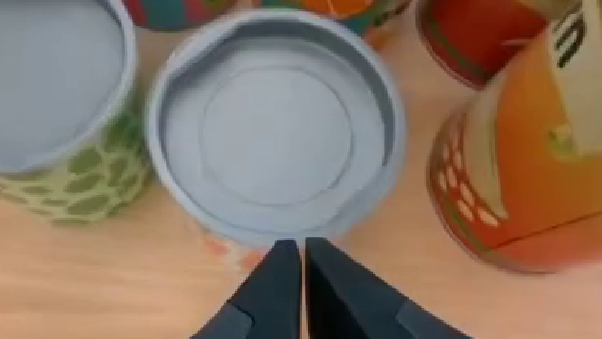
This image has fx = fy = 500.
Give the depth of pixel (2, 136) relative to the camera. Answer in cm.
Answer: 12.0 cm.
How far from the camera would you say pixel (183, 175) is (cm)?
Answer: 12.1 cm.
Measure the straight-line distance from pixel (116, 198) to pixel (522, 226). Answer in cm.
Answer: 12.2 cm.
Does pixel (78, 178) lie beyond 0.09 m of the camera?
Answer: Yes.
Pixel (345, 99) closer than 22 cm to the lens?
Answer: Yes.
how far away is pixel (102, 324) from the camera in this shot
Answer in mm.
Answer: 158 mm.
